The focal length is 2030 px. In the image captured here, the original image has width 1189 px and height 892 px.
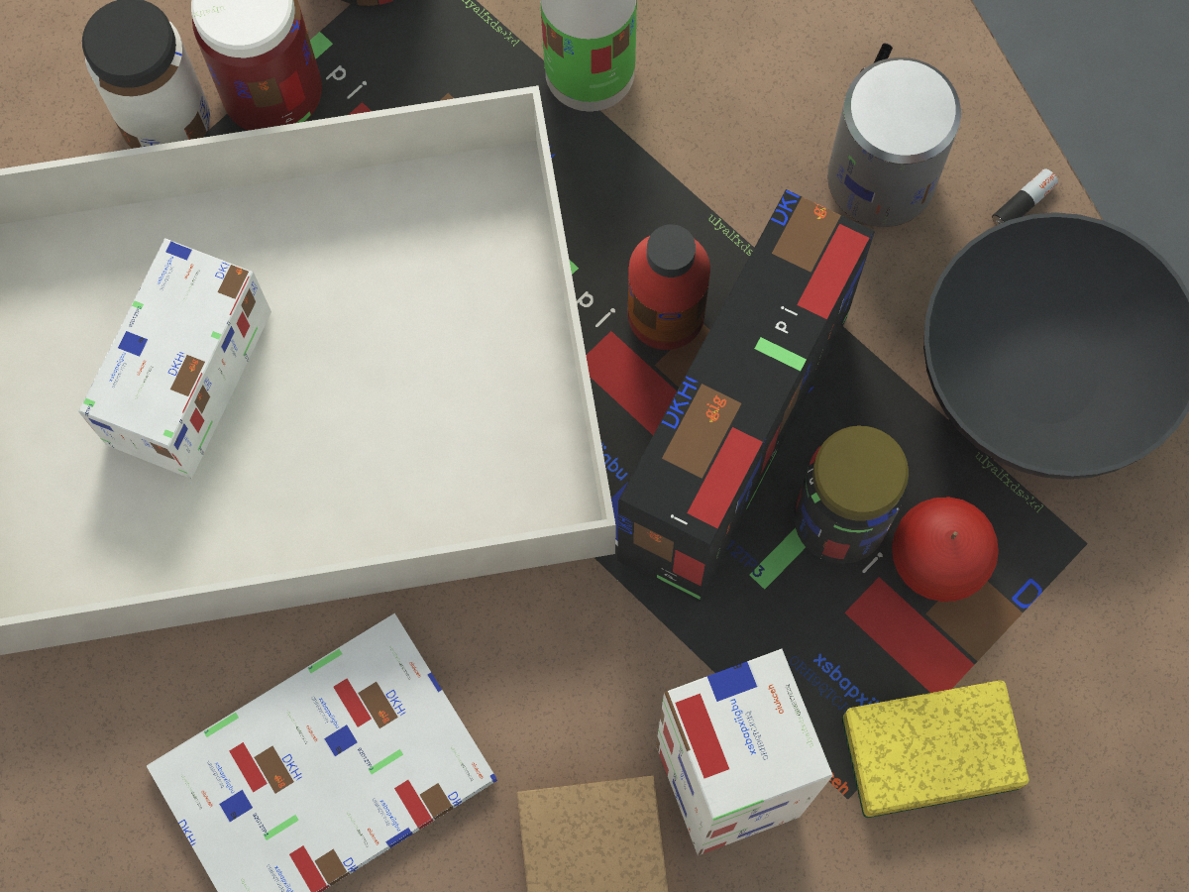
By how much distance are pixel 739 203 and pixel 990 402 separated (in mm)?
217

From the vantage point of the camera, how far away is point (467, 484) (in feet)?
4.339

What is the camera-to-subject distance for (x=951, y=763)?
124.4 cm

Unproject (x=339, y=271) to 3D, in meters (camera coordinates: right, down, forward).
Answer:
(-0.172, -0.118, 1.366)

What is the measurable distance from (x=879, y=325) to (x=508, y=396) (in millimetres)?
252

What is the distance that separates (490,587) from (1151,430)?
0.434 m

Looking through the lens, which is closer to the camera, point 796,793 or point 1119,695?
point 796,793

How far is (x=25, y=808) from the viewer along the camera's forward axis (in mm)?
1268

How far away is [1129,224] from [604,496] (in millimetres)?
1100

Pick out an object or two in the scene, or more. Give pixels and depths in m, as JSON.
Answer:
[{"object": "sponge", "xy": [934, 748], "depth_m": 1.246}, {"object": "book", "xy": [323, 769], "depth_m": 1.260}]

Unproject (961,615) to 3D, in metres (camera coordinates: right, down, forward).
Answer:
(0.235, 0.109, 1.298)

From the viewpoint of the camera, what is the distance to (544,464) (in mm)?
1326

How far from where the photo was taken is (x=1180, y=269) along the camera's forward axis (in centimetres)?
213.9

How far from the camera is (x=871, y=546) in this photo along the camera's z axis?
1.275 metres

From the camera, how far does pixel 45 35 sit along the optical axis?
55.98 inches

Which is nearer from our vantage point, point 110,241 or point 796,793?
point 796,793

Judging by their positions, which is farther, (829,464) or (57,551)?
(57,551)

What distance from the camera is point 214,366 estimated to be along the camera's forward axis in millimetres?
1283
